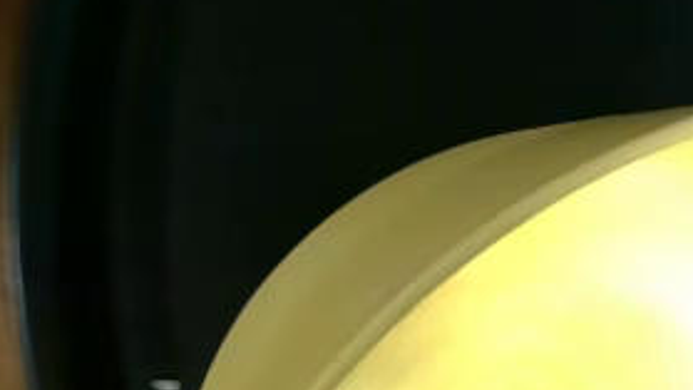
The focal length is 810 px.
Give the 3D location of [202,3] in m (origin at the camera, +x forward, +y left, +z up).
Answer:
(0.165, 0.030, 0.039)

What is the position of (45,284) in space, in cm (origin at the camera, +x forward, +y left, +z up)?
(14.4, 5.6, -1.7)

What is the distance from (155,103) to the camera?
6.34 inches

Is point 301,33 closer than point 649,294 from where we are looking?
No

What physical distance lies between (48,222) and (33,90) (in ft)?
0.082

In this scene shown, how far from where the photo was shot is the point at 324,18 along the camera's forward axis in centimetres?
16.9

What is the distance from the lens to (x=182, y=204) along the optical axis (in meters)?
0.160

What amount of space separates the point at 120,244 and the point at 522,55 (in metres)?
0.090

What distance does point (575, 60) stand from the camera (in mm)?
178

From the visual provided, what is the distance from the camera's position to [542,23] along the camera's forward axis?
17.8 cm

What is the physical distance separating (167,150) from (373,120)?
0.138 ft

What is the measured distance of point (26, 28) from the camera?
14.3 centimetres

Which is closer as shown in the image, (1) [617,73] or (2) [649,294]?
(2) [649,294]

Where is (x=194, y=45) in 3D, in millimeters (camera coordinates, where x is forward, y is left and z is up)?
(164, 31, 30)

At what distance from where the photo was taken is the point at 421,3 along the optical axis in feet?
0.569

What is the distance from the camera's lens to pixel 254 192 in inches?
6.44

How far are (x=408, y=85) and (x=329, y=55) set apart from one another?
0.017 m

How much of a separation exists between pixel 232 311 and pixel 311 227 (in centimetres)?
2.3

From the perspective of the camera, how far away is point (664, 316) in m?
0.141
